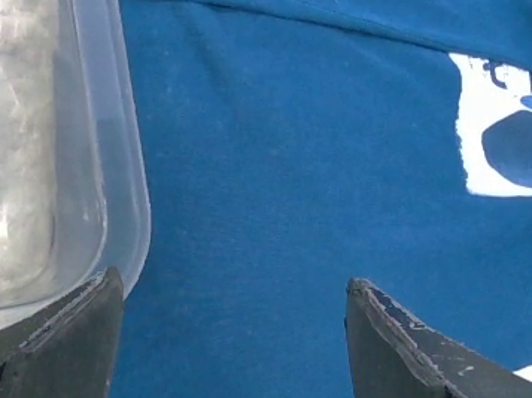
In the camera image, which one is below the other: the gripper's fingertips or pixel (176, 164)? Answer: the gripper's fingertips
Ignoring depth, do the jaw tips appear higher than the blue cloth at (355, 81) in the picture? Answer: no
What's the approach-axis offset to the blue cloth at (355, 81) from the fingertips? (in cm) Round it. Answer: 22
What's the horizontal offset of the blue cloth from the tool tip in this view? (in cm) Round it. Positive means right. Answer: 6
